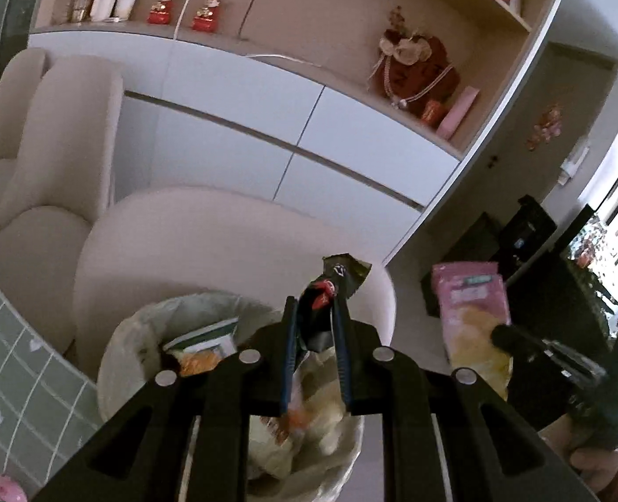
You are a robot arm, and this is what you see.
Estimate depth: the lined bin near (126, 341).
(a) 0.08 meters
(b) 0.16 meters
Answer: b
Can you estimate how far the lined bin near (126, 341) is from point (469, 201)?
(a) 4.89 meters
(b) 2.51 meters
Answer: b
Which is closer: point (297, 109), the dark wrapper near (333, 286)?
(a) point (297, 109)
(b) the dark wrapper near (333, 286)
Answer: b
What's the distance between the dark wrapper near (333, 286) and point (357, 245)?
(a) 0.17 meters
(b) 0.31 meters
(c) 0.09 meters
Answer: a
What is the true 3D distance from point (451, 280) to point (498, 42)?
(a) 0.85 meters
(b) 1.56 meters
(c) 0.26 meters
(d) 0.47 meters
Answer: a
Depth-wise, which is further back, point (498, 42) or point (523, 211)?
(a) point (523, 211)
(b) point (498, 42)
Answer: a
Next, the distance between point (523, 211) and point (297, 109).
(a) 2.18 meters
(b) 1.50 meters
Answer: b
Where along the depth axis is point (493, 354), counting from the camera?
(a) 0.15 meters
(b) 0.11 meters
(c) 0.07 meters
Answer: a
